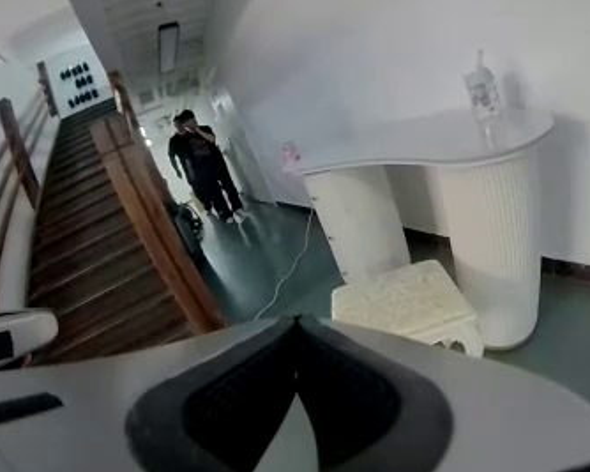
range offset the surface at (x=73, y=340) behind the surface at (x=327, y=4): 27 cm
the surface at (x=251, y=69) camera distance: 209 cm
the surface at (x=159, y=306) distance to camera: 149 cm
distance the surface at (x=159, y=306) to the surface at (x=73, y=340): 60 cm
